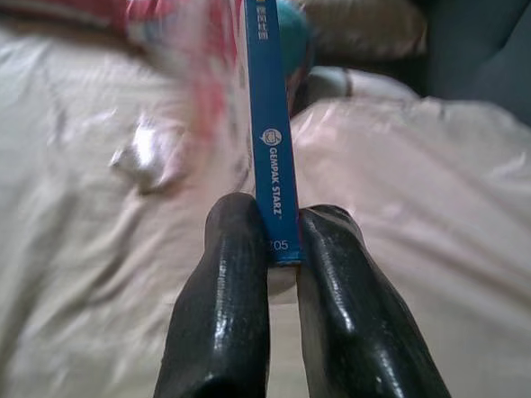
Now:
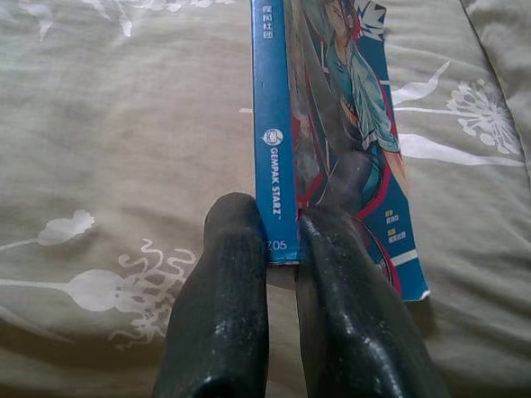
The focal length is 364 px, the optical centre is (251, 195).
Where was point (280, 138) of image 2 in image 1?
moved
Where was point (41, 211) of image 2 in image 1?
out of view
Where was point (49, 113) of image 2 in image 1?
out of view
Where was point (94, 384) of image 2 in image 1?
out of view
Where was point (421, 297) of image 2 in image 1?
out of view
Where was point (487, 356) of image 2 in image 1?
out of view
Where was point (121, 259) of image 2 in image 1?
out of view
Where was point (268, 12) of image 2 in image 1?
moved
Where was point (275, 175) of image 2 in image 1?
moved
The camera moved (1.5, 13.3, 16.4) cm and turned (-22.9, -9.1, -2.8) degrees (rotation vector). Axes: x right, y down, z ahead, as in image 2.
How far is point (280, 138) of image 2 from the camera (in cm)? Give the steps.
In image 1: it moved, so can't triangulate
Estimated depth ≈ 9.6 cm
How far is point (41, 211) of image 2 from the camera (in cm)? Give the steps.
In image 1: out of view, so can't triangulate
Estimated depth ≈ 20.1 cm
